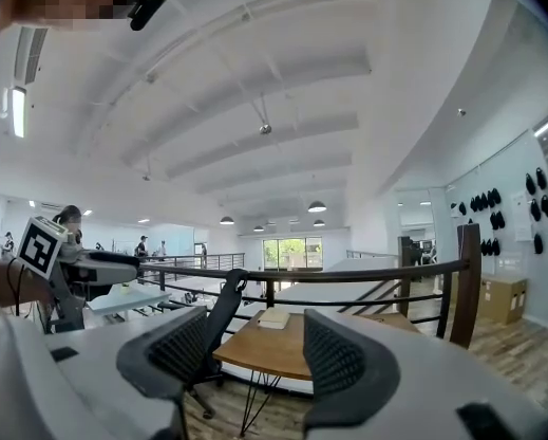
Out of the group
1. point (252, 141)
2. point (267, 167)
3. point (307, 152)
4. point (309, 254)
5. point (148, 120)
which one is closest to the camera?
point (148, 120)

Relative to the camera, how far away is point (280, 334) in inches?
29.50

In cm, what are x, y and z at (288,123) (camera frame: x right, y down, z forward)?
(35.2, -206.9, 317.7)

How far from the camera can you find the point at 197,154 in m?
3.896

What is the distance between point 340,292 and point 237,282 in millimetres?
1916

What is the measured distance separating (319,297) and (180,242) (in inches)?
193.50

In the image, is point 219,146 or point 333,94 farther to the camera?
point 219,146

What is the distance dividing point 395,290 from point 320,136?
3480 mm

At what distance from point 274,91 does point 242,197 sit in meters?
4.359

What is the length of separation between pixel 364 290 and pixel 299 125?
3404 millimetres

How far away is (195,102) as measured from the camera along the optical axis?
2226 millimetres

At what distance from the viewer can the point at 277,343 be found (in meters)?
0.663

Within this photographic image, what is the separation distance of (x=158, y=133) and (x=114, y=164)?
1.977 m

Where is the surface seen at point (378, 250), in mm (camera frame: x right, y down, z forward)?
(2582, 702, 3592)

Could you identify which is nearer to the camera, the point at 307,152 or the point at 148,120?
the point at 148,120

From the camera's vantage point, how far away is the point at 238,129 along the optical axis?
10.528 feet

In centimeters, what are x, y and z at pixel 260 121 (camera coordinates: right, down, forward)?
(-24.3, -205.2, 303.5)

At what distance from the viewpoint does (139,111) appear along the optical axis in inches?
78.37

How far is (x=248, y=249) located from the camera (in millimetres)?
6460

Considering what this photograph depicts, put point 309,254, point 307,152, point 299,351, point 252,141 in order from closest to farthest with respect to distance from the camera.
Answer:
point 299,351 < point 252,141 < point 307,152 < point 309,254

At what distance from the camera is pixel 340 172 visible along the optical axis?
5.075m

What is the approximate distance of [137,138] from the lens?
2.600 metres

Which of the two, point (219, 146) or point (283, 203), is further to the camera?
point (283, 203)
